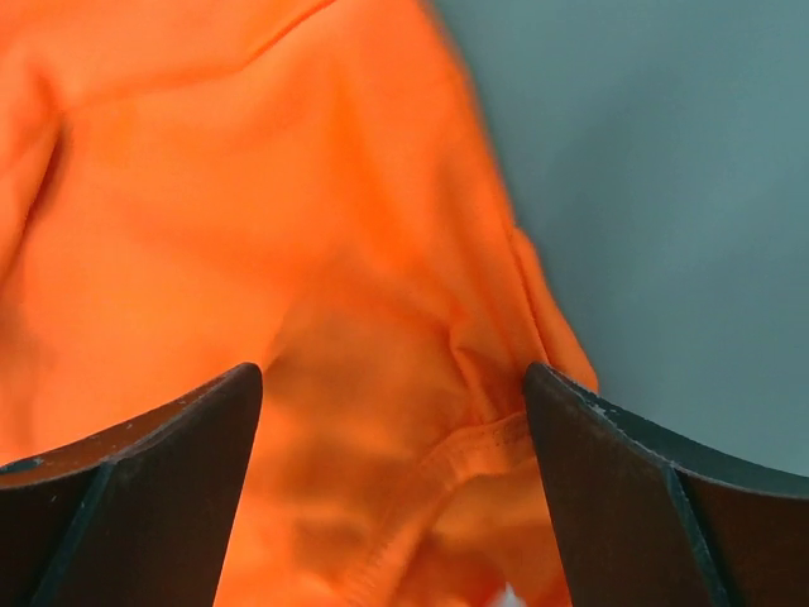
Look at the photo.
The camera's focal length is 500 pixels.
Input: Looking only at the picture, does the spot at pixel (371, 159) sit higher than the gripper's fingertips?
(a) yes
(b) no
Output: (a) yes
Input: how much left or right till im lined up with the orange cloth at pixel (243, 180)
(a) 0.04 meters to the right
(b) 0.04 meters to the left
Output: (b) 0.04 meters to the left
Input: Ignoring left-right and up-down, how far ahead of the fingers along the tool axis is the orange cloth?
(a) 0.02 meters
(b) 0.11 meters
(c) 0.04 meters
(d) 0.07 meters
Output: (c) 0.04 meters
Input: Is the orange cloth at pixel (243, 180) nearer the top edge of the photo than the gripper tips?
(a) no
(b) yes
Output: (b) yes
